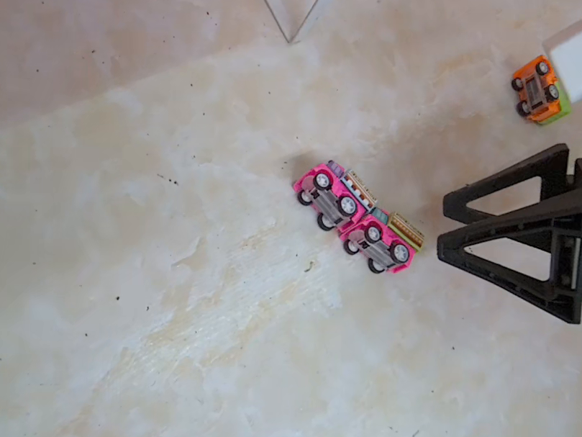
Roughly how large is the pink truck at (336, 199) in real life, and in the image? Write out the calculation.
True size ≈ 4.4 cm
Edges: (312, 169), (355, 222)
Size in the image = √((355 − 312)² + (222 − 169)²) = 68 px
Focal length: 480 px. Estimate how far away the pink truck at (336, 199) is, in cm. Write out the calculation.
Distance from the camera = focal length × true size / size in the image = 480 × 4.4 / 68 = 31.1 cm
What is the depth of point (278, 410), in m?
0.304
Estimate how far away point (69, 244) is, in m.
0.289
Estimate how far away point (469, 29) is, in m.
0.437
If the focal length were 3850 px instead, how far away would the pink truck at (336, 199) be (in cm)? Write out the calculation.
Distance from the camera = focal length × true size / size in the image = 3850 × 4.4 / 68 = 249.1 cm
